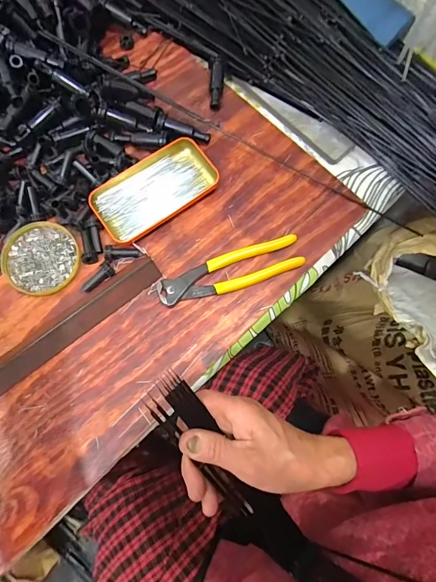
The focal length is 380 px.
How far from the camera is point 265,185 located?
0.461 meters

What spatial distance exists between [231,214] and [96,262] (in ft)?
0.548

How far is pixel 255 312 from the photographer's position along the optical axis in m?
0.423

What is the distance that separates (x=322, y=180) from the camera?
465 millimetres

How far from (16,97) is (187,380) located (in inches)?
14.61

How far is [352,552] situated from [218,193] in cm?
37.8

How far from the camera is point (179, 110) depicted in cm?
47.7

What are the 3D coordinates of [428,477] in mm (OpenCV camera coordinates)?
(180, 160, 325)

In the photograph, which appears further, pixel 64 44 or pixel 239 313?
pixel 64 44

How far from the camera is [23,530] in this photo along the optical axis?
36.2 cm

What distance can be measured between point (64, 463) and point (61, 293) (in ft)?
0.581

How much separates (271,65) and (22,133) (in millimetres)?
321

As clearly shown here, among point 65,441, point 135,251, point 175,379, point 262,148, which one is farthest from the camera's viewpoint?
point 262,148

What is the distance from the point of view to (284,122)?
499mm

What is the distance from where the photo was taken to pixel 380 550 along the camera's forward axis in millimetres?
284

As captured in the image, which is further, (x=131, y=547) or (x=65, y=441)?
(x=131, y=547)

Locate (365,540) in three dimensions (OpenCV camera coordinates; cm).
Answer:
(11.8, 19.9, 30.3)

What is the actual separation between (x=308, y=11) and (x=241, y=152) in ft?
0.650

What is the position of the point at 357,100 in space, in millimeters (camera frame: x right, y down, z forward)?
(176, -240, 477)

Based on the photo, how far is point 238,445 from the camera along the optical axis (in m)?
0.308

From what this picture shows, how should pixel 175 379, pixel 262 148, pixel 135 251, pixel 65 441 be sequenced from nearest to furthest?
pixel 175 379 < pixel 65 441 < pixel 135 251 < pixel 262 148

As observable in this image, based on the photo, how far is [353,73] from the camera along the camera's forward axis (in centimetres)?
47.5
